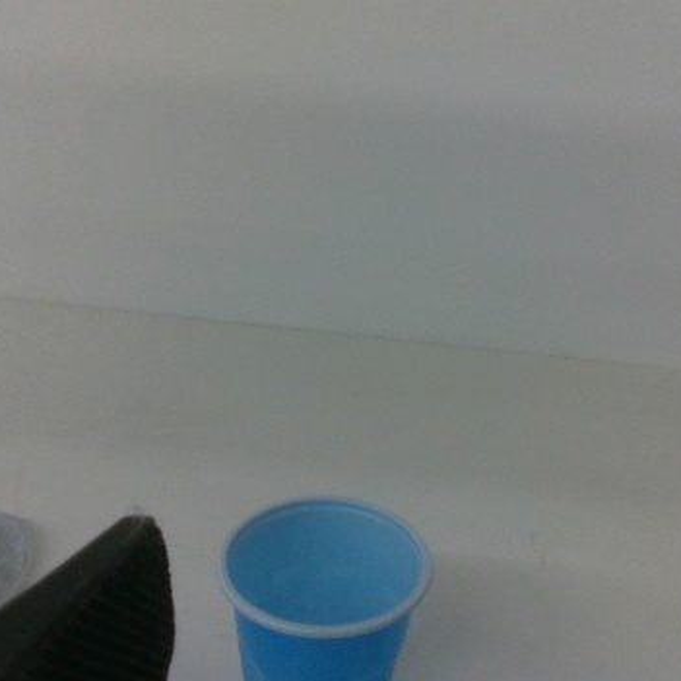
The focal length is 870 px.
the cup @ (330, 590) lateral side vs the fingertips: left
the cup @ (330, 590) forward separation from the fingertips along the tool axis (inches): 7.3
